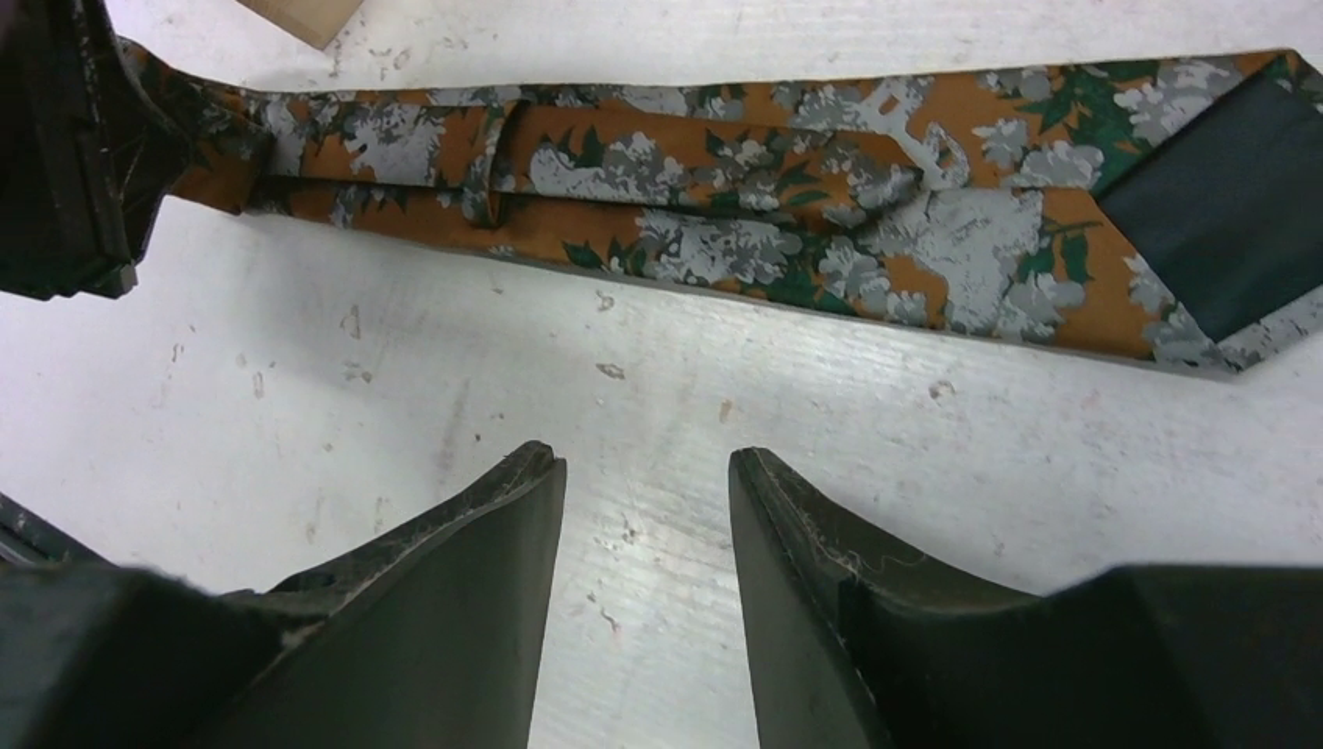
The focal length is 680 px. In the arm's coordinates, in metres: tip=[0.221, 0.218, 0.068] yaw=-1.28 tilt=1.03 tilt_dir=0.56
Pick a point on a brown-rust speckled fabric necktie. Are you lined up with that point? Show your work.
Brown-rust speckled fabric necktie: pixel (1027, 203)
Going straight down, the gripper lands at: (732, 452)
Offset right in the image ≈ 0.085 m
Offset up in the image ≈ 0.067 m
Image right, in the arm's axes = (cos(yaw), sin(yaw)) = (cos(-1.28), sin(-1.28)) = (0.287, -0.958)
Image up, in the arm's axes = (-sin(yaw), cos(yaw)) = (0.958, 0.287)
Move = offset right * image right + offset up * image up = 0.085 * (0.287, -0.958) + 0.067 * (0.958, 0.287) = (0.089, -0.062) m
Goal = tip + move = (0.221, 0.218) + (0.089, -0.062) = (0.310, 0.156) m
Distance to move = sqrt(0.089^2 + (-0.062)^2) = 0.108 m
Lined up (within 0.02 m)? 0.108 >= 0.02, so no
